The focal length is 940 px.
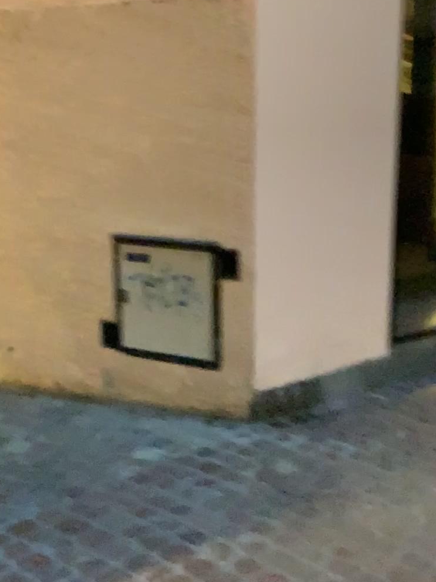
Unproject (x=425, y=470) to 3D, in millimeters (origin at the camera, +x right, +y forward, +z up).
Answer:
(759, 3479, -658)

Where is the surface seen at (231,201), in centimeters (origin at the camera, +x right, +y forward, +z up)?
(5, 375, 35)

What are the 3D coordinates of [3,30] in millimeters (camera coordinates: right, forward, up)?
(-946, 4125, 1145)

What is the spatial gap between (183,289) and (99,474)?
0.91 meters

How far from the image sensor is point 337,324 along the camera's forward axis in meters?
4.09

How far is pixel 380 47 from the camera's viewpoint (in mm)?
3954

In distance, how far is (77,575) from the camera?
2.68 meters

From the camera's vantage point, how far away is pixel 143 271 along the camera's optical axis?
4.03 m

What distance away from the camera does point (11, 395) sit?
14.6 ft

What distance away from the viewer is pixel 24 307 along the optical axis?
4413 millimetres

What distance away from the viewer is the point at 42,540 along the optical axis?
9.51 feet

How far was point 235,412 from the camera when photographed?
394cm

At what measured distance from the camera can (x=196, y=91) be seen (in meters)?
3.73

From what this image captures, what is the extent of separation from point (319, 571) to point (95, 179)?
6.66 feet
